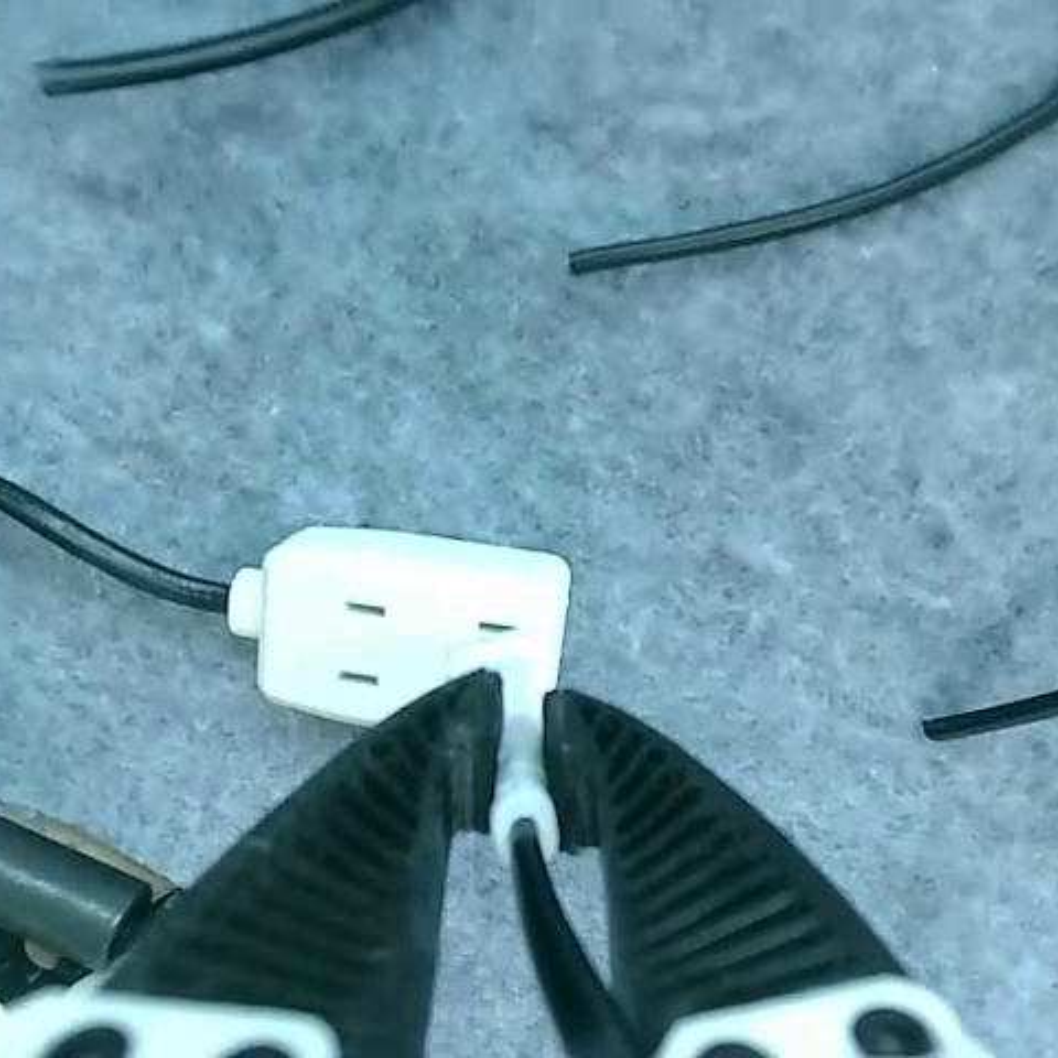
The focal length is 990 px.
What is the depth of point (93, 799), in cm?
19.0
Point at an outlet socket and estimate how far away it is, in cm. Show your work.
Position in the image: (408, 624)
Edges: (227, 612), (560, 646)
Apparent size = sqrt((560 - 227)^2 + (646 - 612)^2) = 335 px
Physical size ≈ 5.6 cm
Depth = focal length * physical size / apparent size = 990 * 5.6 / 335 = 16.5 cm
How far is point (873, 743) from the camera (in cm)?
17.2
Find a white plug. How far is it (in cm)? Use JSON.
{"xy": [521, 801], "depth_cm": 11.5}
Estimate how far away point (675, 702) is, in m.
0.174
